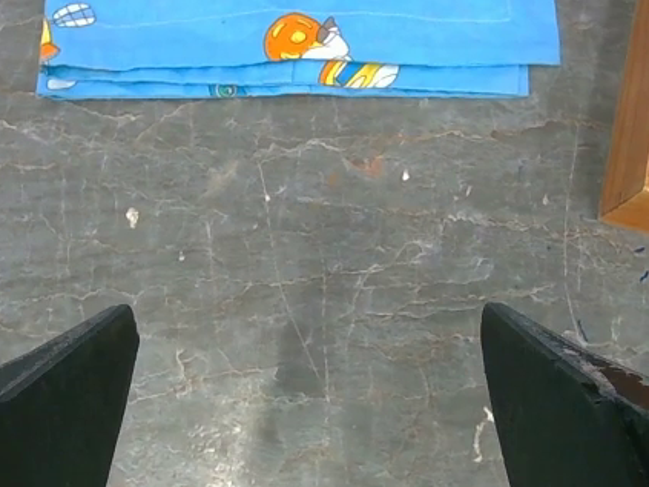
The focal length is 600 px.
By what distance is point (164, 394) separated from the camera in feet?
0.940

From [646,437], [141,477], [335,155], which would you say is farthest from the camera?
[335,155]

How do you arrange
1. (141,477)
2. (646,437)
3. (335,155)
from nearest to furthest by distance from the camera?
1. (646,437)
2. (141,477)
3. (335,155)

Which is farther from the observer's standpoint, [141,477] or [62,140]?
[62,140]

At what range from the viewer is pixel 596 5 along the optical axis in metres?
0.332

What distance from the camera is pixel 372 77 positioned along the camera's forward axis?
319 millimetres

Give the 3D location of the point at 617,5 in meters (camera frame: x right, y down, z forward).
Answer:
(0.163, -0.132, 0.332)

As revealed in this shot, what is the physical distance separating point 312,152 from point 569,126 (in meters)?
0.136

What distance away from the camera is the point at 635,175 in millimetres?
270

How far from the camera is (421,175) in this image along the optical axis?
31.1 cm

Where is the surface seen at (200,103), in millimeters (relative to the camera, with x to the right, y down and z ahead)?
(-68, -76, 323)

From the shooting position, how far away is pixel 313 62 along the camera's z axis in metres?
0.317

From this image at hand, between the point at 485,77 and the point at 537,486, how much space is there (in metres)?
0.252

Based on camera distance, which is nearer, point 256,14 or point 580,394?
point 580,394

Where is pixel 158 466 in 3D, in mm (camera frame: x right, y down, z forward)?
(-78, 104, 279)

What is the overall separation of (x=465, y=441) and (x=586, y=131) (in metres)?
0.171

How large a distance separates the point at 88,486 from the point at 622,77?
321 mm

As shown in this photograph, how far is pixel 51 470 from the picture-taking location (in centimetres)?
10.1

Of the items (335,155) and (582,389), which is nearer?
(582,389)

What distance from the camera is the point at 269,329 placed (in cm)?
29.3

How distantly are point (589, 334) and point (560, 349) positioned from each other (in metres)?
0.198

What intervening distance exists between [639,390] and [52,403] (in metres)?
0.095

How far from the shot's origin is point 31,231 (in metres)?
0.308
